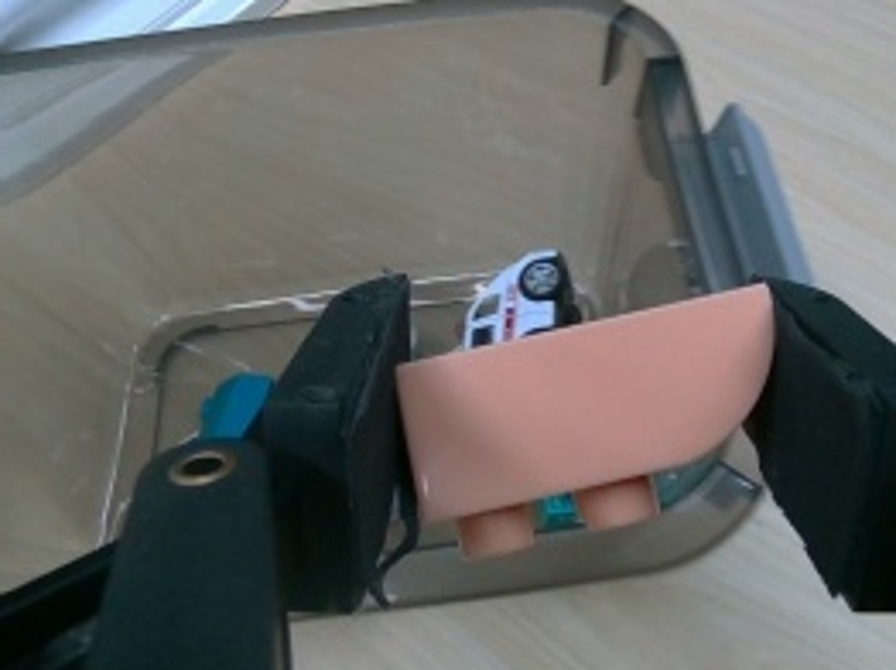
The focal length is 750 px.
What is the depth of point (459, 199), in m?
0.29
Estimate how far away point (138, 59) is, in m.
0.22
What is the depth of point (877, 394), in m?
0.07
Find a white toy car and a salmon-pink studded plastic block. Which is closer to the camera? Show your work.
White toy car: at (524, 295), depth ≈ 26.3 cm
Salmon-pink studded plastic block: at (579, 405), depth ≈ 8.9 cm
Comparison: 8.9 < 26.3
Closer to the camera: salmon-pink studded plastic block
